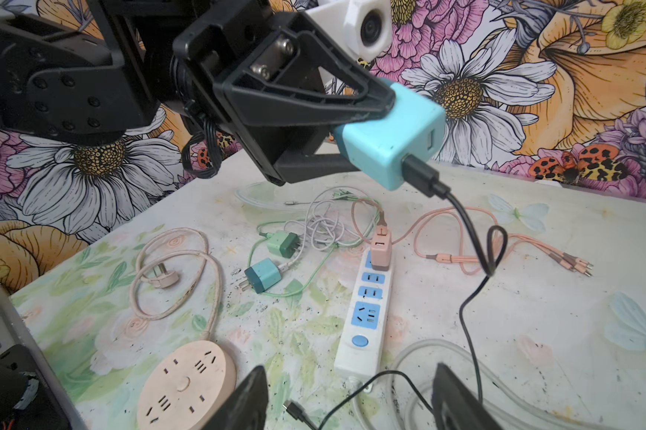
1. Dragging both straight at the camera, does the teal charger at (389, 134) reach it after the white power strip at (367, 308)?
no
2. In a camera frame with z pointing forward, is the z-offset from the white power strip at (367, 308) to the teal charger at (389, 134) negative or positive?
negative
